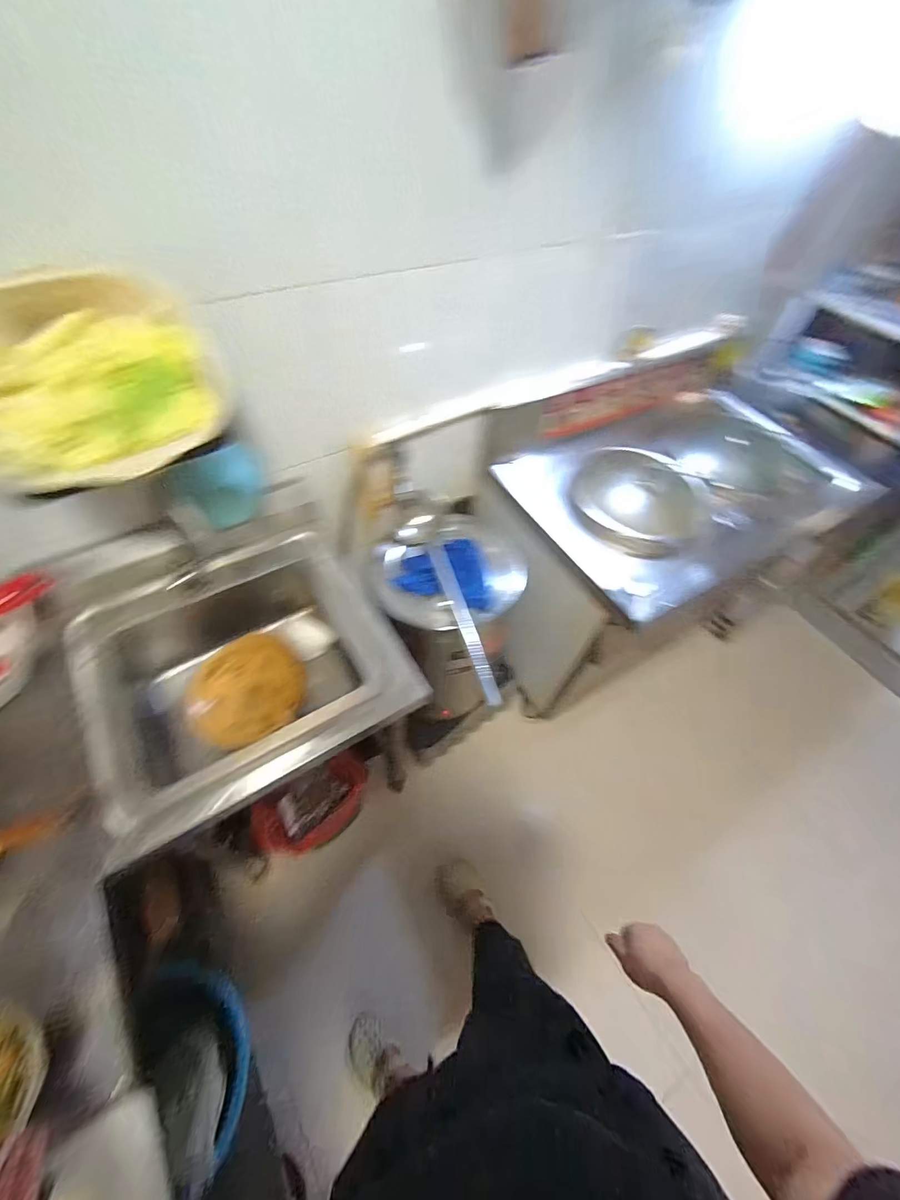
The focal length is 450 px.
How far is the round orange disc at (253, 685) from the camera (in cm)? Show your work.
Edge pixels: (190, 726), (302, 662)
Physical size ~ 25.0 cm
Size in pixels = sqrt((302 - 190)**2 + (726 - 662)**2) = 129 px
Depth = focal length * physical size / size in pixels = 450 * 25.0 / 129 = 87.2 cm
